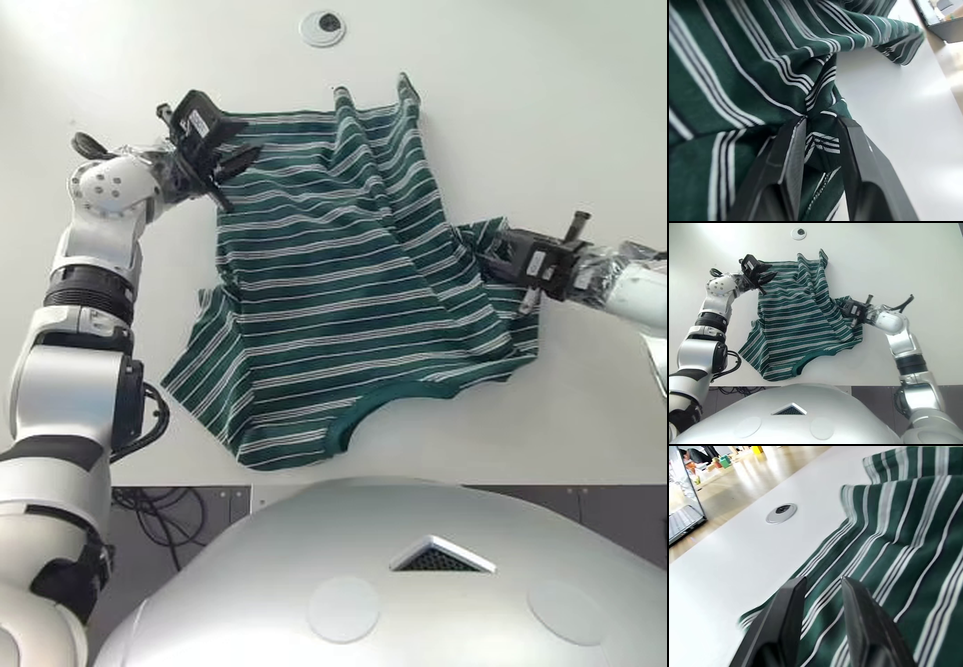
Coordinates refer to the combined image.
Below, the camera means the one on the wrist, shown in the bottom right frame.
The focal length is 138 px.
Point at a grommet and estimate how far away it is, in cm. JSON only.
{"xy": [781, 513], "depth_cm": 25.0}
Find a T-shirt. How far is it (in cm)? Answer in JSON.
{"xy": [908, 538], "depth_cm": 13.5}
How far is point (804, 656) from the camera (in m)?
0.103
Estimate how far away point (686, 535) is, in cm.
33.0
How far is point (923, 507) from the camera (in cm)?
12.8
